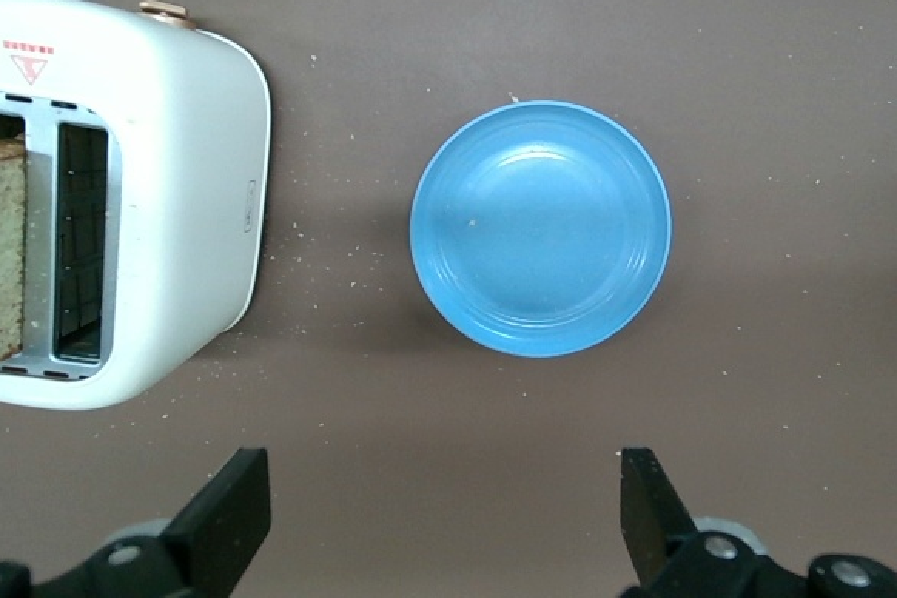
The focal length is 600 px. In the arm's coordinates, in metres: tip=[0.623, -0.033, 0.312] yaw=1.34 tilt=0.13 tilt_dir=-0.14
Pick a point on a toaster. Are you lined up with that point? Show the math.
Toaster: at (137, 108)
Where the gripper would land: (466, 230)
Error right in the picture ~ -0.159 m
Error up in the picture ~ 0.097 m
Picture right, in the arm's axes = (cos(yaw), sin(yaw)) = (cos(1.34), sin(1.34)) = (0.229, 0.973)
Picture up, in the arm's axes = (-sin(yaw), cos(yaw)) = (-0.973, 0.229)
Move = error right * picture right + error up * picture up = -0.159 * (0.229, 0.973) + 0.097 * (-0.973, 0.229) = (-0.131, -0.132) m
Goal = tip + move = (0.623, -0.033) + (-0.131, -0.132) = (0.492, -0.165) m
Length of the move = sqrt((-0.131)**2 + (-0.132)**2) = 0.186 m
Lined up (within 0.02 m)? 0.186 >= 0.02, so no
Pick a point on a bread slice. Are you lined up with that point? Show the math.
Bread slice: at (5, 154)
Where the gripper would land: (466, 230)
Error right in the picture ~ -0.223 m
Error up in the picture ~ 0.076 m
Picture right, in the arm's axes = (cos(yaw), sin(yaw)) = (cos(1.34), sin(1.34)) = (0.229, 0.973)
Picture up, in the arm's axes = (-sin(yaw), cos(yaw)) = (-0.973, 0.229)
Move = error right * picture right + error up * picture up = -0.223 * (0.229, 0.973) + 0.076 * (-0.973, 0.229) = (-0.125, -0.200) m
Goal = tip + move = (0.623, -0.033) + (-0.125, -0.200) = (0.498, -0.233) m
Length of the move = sqrt((-0.125)**2 + (-0.200)**2) = 0.236 m
Lined up (within 0.02 m)? 0.236 >= 0.02, so no
